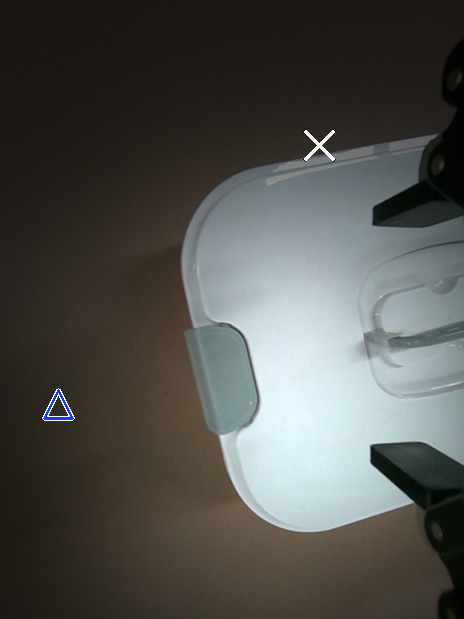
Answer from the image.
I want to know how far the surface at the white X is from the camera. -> 40.5 cm
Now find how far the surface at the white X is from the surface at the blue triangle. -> 35.4 cm
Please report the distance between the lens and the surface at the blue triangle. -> 37.9 cm
